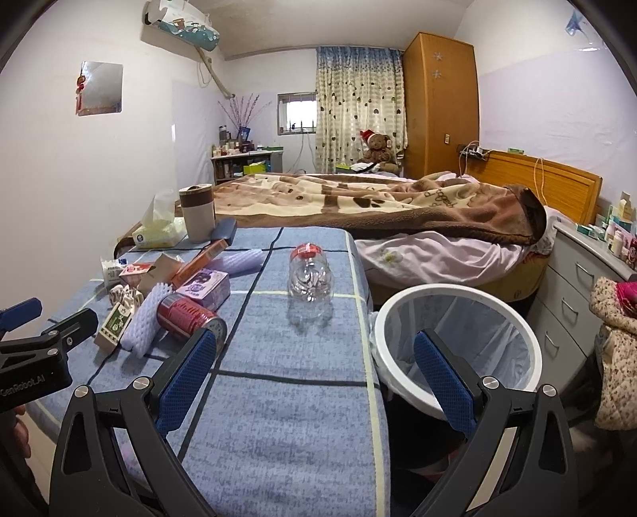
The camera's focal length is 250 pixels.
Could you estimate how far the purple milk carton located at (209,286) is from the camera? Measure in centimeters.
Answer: About 31.1 cm.
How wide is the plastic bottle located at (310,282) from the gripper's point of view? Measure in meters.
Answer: I'd say 0.057 m.
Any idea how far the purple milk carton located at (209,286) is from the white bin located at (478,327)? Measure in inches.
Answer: That's roughly 16.2 in.
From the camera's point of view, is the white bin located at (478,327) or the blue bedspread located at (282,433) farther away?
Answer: The farther one is the white bin.
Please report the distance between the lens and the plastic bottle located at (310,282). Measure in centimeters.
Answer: The camera is 30.1 cm from the plastic bottle located at (310,282).
